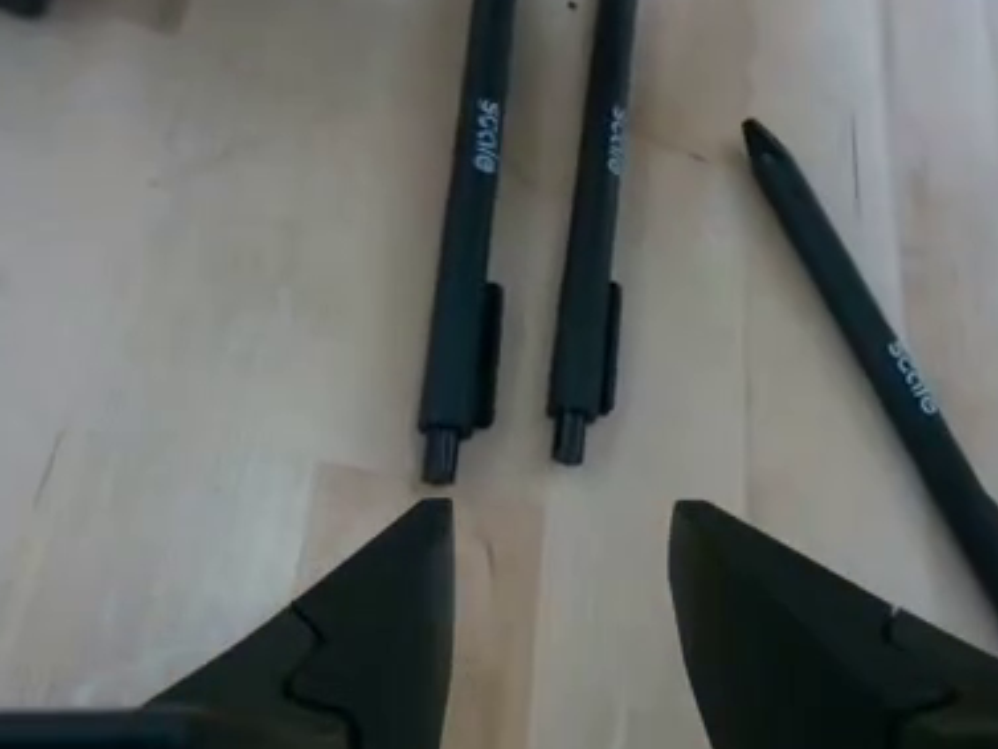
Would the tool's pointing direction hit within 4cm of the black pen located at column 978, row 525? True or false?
False.

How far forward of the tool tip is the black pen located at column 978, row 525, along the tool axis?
Approx. 7.1cm.

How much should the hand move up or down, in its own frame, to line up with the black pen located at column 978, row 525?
Down 3.8cm.

